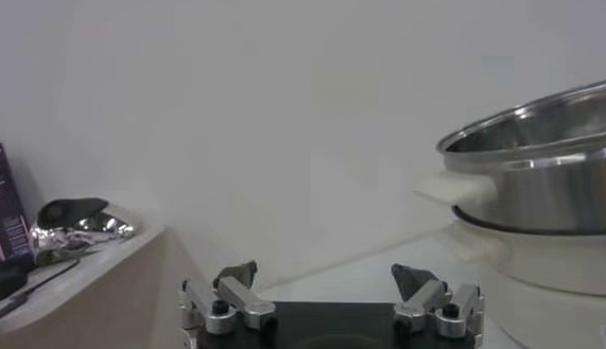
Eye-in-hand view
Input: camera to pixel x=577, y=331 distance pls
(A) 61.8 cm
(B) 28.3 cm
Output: B
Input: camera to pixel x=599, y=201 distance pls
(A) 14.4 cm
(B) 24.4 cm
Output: B
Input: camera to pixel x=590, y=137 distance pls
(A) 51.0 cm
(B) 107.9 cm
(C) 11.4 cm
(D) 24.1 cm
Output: D
